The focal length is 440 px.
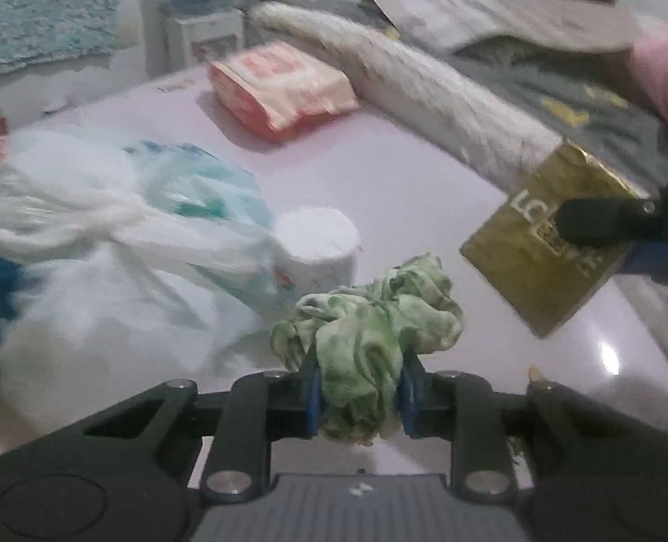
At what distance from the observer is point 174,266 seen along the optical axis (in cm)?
20.4

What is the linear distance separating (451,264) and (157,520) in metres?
0.272

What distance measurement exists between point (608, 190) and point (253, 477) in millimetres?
131

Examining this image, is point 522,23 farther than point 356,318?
Yes

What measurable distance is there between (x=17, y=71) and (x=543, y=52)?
180.9 centimetres

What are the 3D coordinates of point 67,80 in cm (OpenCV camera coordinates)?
(-111.0, -75.6, 143.3)

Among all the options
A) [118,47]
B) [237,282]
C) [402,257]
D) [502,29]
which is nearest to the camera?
[237,282]

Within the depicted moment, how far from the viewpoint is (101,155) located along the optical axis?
216 millimetres

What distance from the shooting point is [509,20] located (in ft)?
1.713

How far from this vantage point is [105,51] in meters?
1.449

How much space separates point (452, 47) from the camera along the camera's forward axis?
50.4 cm

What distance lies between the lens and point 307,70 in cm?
44.5

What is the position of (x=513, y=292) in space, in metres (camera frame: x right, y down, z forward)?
(0.059, 0.008, 0.137)

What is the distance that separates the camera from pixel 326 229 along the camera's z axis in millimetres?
245

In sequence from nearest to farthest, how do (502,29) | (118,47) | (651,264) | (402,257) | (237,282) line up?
(651,264) → (237,282) → (402,257) → (502,29) → (118,47)

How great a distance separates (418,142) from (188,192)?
242 mm

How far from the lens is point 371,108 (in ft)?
1.487

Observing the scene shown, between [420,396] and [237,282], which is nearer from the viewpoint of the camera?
[420,396]

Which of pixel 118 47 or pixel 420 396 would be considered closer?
pixel 420 396

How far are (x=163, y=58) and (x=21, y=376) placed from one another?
1.837 metres

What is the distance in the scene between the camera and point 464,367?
0.797 feet

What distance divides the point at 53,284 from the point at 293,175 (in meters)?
0.238

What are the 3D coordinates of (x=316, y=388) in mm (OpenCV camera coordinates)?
(-4, 29, 106)
